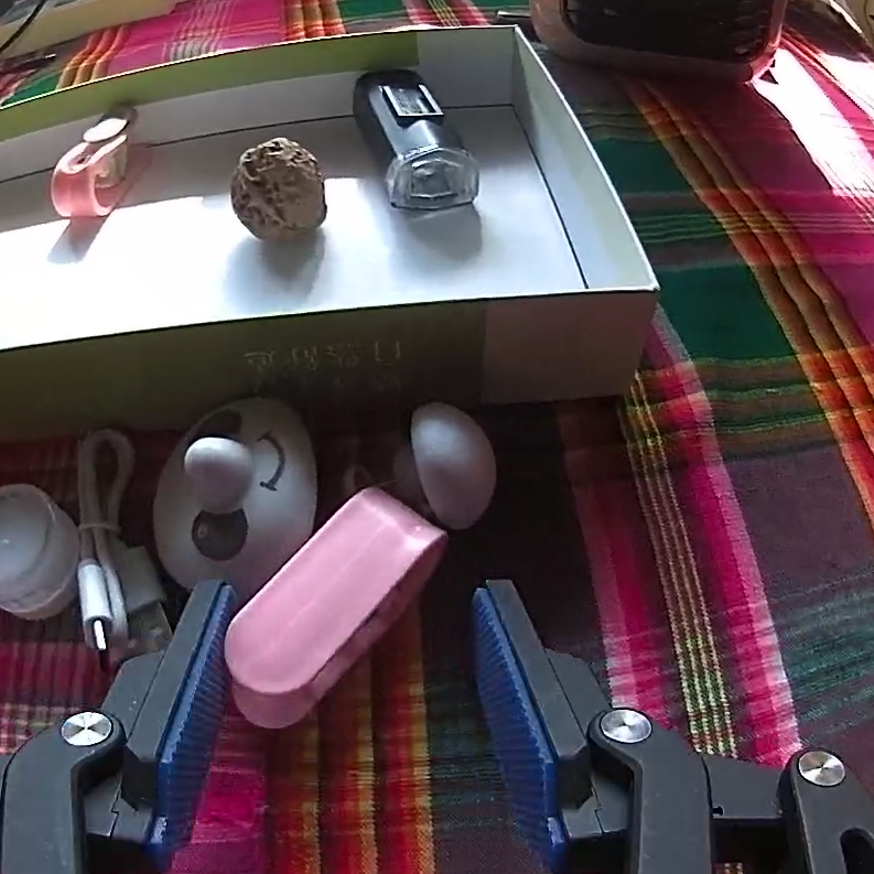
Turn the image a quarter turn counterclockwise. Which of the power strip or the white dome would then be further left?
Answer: the power strip
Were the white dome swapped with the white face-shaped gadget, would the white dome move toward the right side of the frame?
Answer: no
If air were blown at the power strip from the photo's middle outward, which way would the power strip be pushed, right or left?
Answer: left
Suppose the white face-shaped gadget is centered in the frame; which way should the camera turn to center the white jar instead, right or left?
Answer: left
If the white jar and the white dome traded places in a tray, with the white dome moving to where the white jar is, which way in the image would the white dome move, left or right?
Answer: left
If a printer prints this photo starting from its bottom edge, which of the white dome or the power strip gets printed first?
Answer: the white dome
